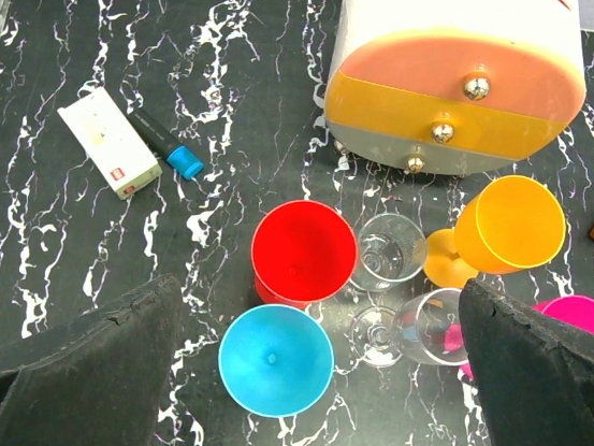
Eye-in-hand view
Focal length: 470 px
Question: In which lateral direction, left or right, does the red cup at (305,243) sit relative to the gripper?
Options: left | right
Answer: left

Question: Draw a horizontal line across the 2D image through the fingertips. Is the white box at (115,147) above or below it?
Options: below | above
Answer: above

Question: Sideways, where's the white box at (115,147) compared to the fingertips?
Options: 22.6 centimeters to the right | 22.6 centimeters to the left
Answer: 22.6 centimeters to the left

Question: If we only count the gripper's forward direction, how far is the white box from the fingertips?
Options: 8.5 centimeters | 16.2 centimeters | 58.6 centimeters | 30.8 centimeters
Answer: 30.8 centimeters

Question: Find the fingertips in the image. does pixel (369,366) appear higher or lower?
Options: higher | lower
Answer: lower

